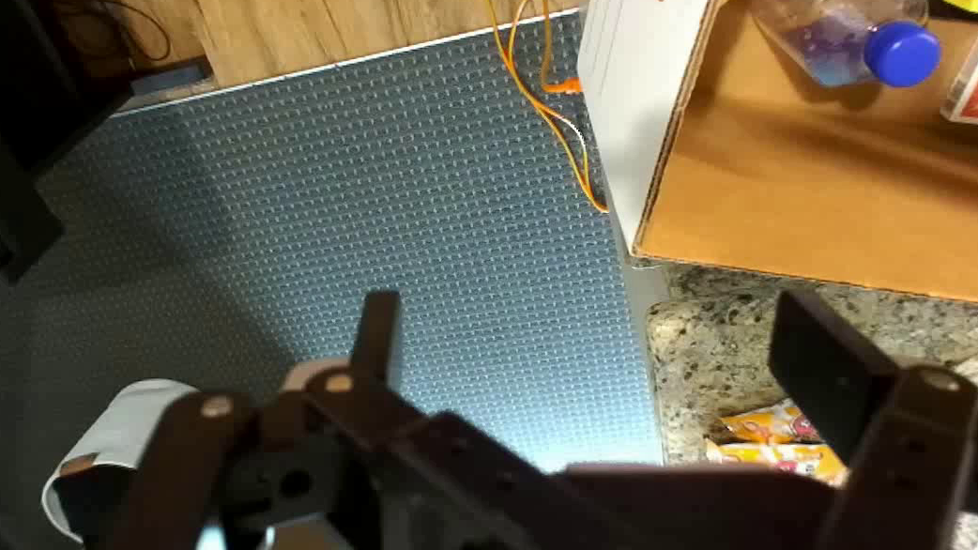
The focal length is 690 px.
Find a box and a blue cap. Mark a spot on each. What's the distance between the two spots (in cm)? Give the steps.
Box: pixel (790, 177), depth ≈ 42.2 cm
Blue cap: pixel (903, 51), depth ≈ 34.8 cm
Gap across the image ≈ 6.0 cm
Depth gap = 42.2 - 34.8 = 7.4 cm
Distance = √(gap across the image² + depth gap²) = √(6.0² + 7.4²) = 9.5 cm
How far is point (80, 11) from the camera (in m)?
1.269
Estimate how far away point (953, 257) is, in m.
0.365
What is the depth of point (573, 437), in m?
1.807
